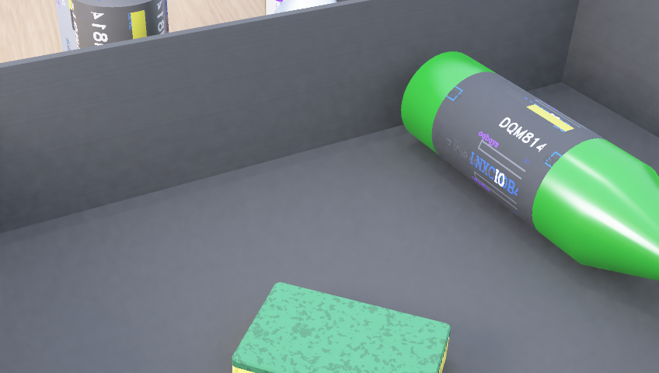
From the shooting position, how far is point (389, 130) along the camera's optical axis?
0.689 m

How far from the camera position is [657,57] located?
680 millimetres

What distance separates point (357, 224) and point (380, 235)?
20 millimetres

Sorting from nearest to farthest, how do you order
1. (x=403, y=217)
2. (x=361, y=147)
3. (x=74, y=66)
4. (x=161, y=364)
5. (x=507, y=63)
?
(x=161, y=364) → (x=74, y=66) → (x=403, y=217) → (x=361, y=147) → (x=507, y=63)

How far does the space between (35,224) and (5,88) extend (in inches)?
4.06

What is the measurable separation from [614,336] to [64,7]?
46.9 cm

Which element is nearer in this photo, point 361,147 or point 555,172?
point 555,172

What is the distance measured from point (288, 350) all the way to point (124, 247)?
16.4 cm

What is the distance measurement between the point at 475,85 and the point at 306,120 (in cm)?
13.2

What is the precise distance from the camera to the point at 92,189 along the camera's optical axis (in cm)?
57.1

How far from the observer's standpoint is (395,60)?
2.156ft

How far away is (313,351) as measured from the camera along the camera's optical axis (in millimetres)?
436

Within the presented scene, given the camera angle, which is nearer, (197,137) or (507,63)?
(197,137)

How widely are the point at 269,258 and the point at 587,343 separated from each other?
0.204 meters

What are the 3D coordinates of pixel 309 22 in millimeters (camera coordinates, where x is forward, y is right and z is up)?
(596, -14, 118)

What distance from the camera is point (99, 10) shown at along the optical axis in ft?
1.832

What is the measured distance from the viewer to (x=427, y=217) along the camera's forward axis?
58.8 centimetres

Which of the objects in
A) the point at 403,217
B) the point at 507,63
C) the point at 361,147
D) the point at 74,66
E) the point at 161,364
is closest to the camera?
the point at 161,364

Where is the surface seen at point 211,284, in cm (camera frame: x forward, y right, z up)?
(51.8, -7.4, -6.1)

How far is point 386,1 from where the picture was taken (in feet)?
2.044

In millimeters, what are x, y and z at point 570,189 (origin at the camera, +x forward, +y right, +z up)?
(517, 151, -2)

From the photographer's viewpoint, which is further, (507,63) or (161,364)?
(507,63)

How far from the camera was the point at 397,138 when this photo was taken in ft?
2.226
